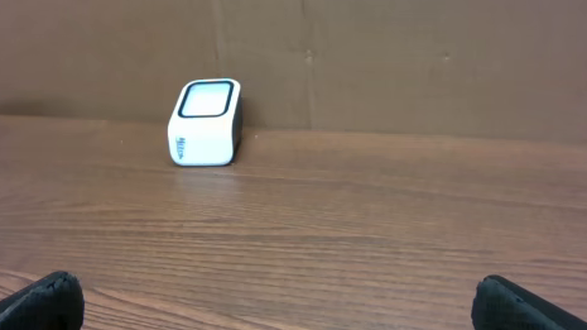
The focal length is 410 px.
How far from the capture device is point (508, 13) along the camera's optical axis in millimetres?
518

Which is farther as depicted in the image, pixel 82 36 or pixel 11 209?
pixel 82 36

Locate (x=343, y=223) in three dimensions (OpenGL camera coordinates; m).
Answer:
(0.053, -0.061, -0.437)

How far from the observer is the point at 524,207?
1.457ft

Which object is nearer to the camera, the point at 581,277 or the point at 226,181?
the point at 581,277

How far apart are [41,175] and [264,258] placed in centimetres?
38.8

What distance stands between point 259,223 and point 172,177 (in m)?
0.168

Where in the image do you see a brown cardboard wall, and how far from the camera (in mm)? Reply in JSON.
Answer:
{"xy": [386, 20], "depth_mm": 560}

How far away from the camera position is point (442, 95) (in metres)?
0.589

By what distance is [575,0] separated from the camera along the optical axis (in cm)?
49.3

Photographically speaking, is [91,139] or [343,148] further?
[91,139]

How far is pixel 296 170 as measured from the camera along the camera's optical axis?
1.802 ft

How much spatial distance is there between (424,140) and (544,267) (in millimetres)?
270

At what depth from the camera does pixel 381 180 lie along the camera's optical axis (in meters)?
0.513

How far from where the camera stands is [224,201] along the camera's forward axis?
1.600 feet

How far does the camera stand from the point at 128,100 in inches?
29.38

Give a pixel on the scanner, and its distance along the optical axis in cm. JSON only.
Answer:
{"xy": [207, 122], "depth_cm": 54.9}

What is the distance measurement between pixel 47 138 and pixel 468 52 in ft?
2.273

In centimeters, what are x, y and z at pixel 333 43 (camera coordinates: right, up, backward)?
(5.9, 17.8, -59.4)
